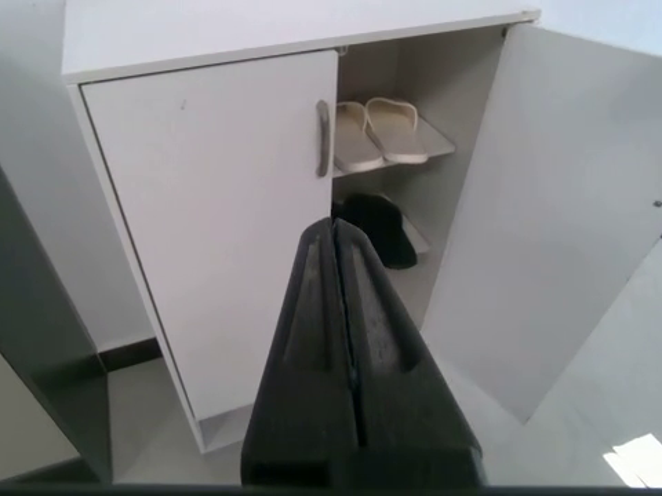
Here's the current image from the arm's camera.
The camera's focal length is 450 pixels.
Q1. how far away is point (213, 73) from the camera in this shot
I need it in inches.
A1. roughly 15.4 inches

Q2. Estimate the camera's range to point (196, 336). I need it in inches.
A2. roughly 23.6 inches

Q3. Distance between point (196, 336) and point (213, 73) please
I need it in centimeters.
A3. roughly 35.5 centimeters

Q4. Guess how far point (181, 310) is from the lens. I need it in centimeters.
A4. roughly 55.7 centimeters

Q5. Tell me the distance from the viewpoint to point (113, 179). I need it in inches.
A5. roughly 16.3 inches

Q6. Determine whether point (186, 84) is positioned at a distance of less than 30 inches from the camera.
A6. yes

